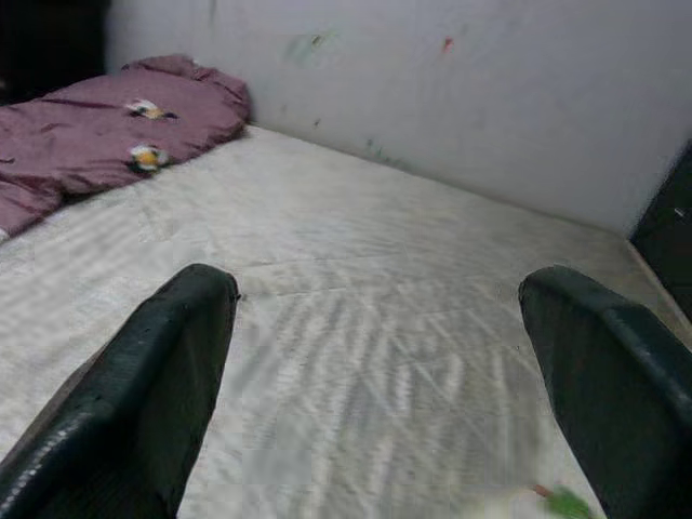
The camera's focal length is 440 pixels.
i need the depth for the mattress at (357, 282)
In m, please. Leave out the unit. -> 0.810
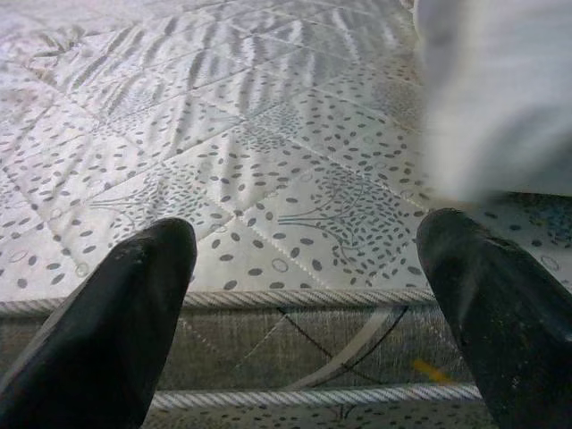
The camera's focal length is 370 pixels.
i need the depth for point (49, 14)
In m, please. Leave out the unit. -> 0.684
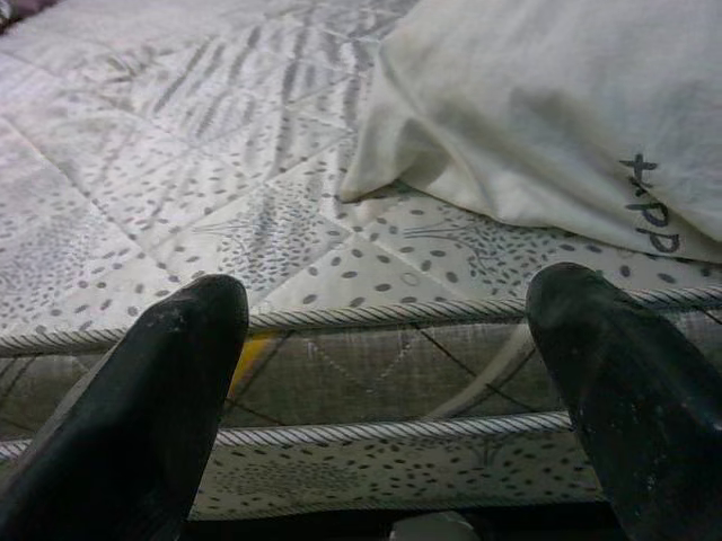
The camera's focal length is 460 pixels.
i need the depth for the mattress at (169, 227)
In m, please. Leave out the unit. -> 0.333
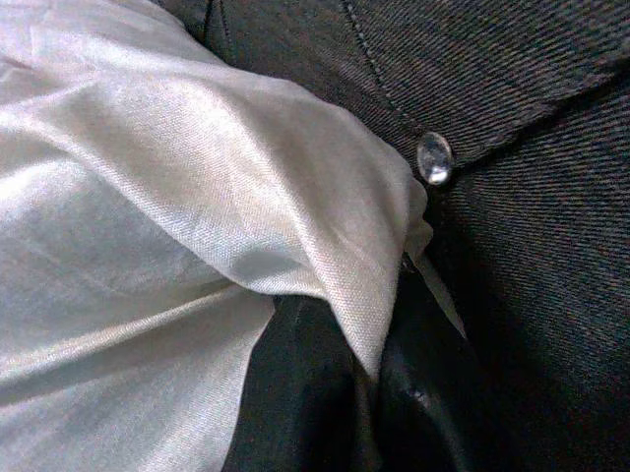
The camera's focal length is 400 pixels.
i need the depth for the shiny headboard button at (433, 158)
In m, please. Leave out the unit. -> 0.096
